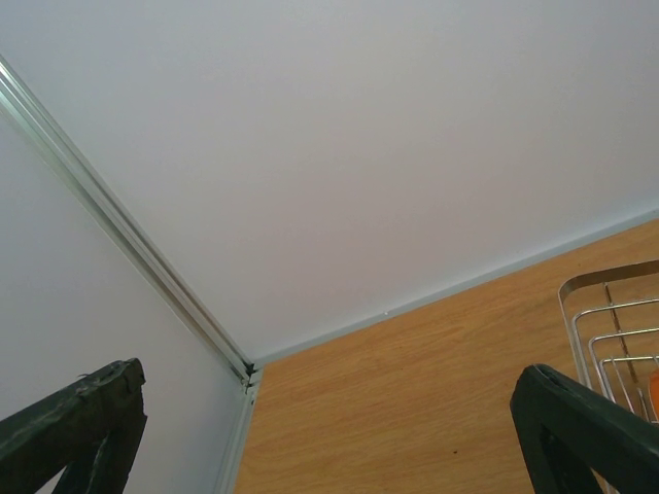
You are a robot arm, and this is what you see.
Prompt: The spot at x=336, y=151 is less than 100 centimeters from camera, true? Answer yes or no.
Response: Yes

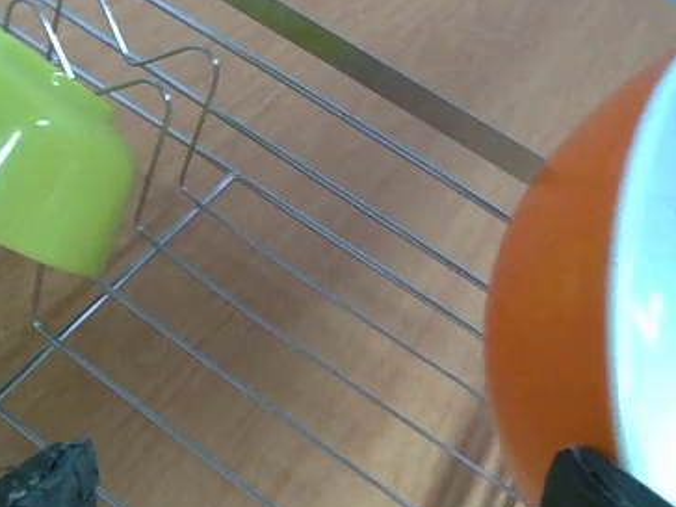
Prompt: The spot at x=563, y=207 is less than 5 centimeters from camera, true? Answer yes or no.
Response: No

